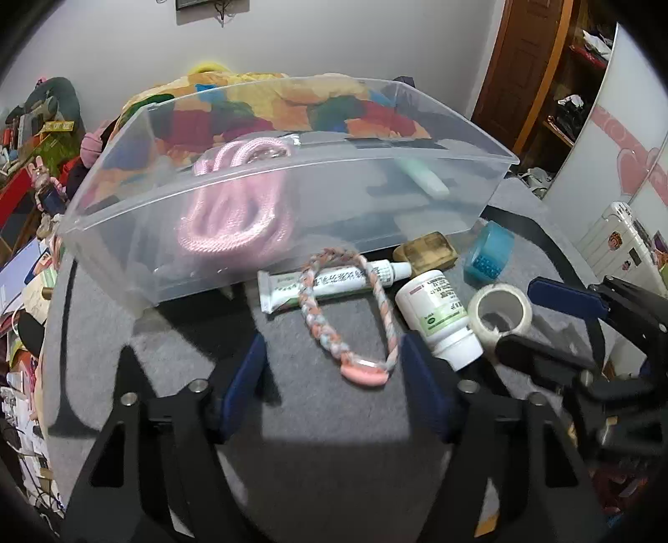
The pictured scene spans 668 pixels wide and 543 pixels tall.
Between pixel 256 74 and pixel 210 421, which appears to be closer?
pixel 210 421

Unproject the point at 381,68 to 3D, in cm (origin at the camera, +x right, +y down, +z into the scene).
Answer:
(33.6, -143.1, 138.6)

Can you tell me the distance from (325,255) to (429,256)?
6.5cm

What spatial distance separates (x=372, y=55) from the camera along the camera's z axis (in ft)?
4.199

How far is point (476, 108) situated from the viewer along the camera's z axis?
5.698 feet

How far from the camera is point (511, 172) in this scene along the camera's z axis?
0.853 feet

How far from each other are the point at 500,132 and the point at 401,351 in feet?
7.697

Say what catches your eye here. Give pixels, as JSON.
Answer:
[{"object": "wooden door", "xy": [526, 62]}]

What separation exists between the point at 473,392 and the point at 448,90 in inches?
95.50

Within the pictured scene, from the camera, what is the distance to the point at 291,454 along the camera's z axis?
9.1 centimetres

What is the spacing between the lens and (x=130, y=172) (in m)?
0.122

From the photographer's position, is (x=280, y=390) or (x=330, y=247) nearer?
(x=280, y=390)

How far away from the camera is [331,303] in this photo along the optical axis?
0.450ft

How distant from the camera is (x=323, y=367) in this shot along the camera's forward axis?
11.7 cm

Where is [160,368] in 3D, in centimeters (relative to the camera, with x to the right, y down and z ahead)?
(-9.1, 5.1, 10.4)

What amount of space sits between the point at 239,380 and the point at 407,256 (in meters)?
0.114

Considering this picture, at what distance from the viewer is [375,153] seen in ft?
0.317

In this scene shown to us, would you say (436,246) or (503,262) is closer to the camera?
(503,262)
